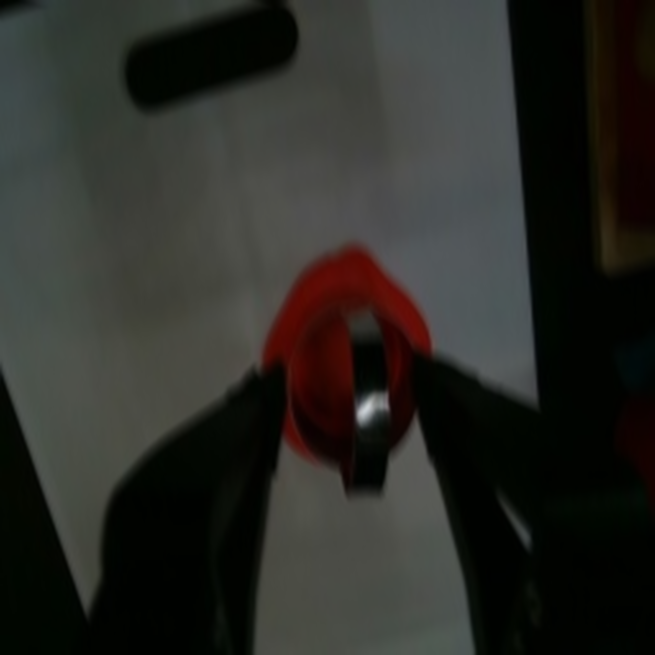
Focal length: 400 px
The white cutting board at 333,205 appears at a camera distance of 222 mm.
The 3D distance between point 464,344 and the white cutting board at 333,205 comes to 98 mm.
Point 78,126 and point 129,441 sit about 136 mm from each other.
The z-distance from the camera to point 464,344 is 237 mm.
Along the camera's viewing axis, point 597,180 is 217 mm out.
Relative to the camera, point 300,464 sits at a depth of 245 mm.
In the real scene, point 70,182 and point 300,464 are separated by 177 mm, point to point.
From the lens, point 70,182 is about 217 mm away.
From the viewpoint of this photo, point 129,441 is 240 mm away.
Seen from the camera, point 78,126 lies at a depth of 213 mm.
